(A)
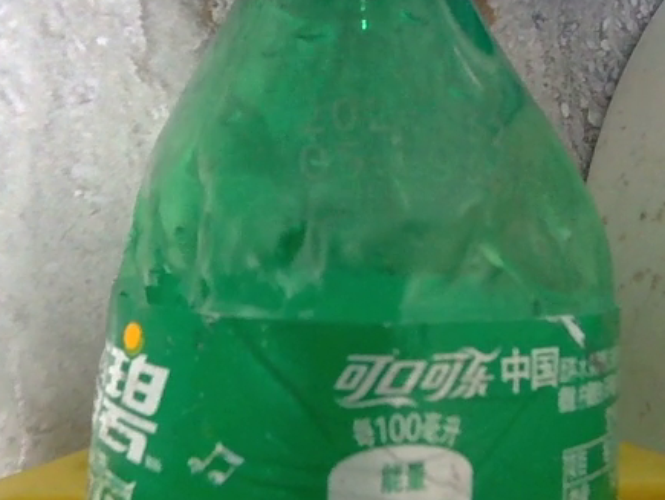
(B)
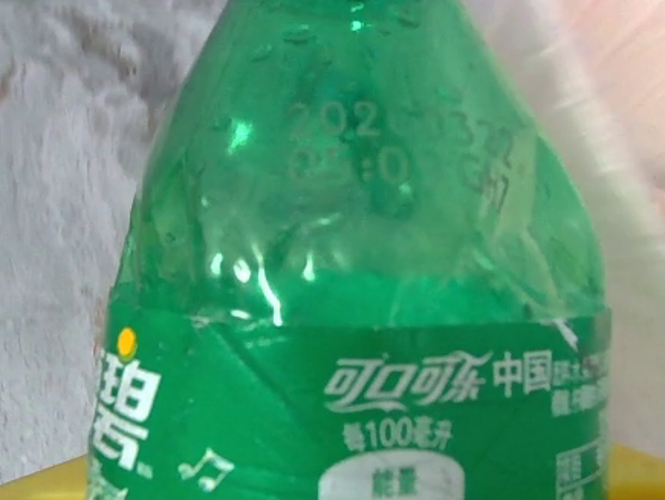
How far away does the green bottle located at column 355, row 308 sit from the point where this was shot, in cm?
about 5.4 cm
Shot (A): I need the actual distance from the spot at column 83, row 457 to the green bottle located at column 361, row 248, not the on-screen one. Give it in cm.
about 5.3 cm
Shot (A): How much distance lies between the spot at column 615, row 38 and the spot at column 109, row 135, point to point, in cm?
about 10.4 cm
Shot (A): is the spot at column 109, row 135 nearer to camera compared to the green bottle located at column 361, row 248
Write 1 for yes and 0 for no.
0
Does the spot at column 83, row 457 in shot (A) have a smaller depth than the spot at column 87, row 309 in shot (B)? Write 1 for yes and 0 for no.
1
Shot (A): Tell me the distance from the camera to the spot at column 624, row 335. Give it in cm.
about 10.4 cm
